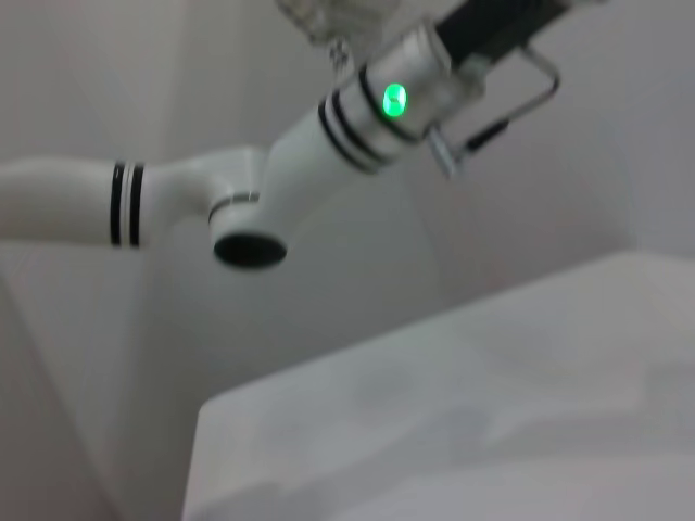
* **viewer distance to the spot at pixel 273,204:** 45.7 centimetres.
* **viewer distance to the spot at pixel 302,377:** 75.1 centimetres.
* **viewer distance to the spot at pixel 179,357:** 152.1 centimetres.
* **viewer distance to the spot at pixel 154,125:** 136.6 centimetres.
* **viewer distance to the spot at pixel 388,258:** 158.5 centimetres.
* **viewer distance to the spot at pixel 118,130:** 135.4 centimetres.
